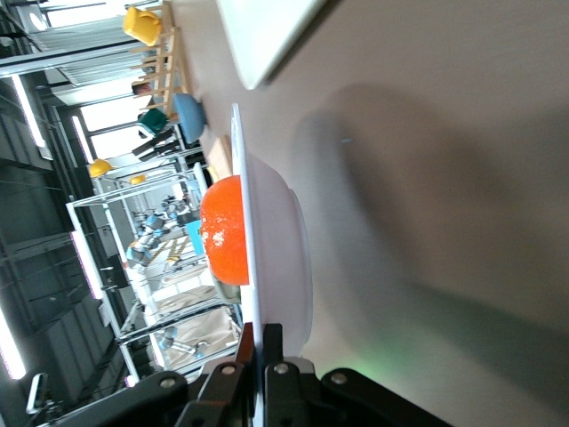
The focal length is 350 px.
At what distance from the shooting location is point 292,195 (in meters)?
0.202

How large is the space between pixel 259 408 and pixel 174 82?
3.302 ft

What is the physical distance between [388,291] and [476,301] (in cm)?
7.8

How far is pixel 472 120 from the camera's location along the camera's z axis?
0.130 meters

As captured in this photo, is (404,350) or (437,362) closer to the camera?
(437,362)

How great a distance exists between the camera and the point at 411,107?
0.521 ft

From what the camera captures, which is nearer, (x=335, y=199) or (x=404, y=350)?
(x=404, y=350)

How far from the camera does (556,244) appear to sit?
4.47 inches

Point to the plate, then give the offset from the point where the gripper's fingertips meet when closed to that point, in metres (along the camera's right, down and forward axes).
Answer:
[275, 259], offset (0.005, -0.038, 0.001)

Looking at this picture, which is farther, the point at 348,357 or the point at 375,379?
the point at 348,357

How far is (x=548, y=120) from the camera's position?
0.104 meters

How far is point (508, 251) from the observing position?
0.132m

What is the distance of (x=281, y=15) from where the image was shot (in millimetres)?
246

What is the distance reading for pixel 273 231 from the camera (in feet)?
0.556

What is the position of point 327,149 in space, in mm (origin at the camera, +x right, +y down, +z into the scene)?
(31, -49, 257)

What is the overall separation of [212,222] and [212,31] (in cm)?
40.9

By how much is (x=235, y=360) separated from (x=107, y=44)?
4.321 feet

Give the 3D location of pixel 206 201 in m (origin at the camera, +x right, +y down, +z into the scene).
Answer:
(-0.050, -0.008, 0.217)

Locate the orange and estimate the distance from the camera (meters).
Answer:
[222, 240], 0.199 meters
